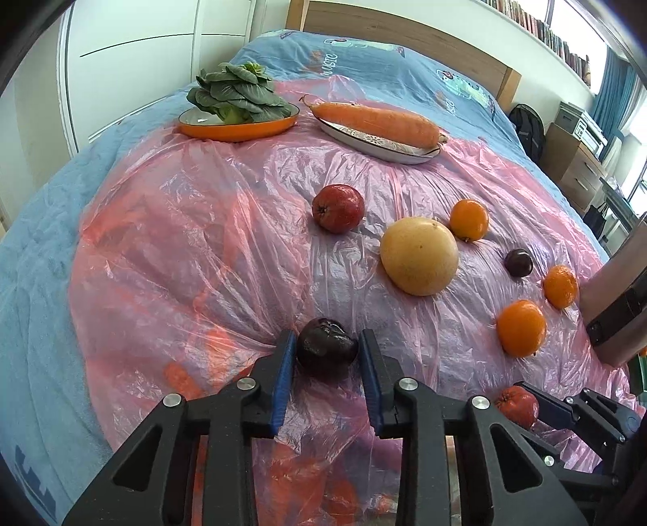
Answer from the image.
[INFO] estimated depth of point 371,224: 17.8 centimeters
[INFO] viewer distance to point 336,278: 13.9 centimeters
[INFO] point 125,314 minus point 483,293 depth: -6.5 centimeters
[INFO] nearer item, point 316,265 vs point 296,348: point 296,348
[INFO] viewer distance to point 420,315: 13.7 centimeters
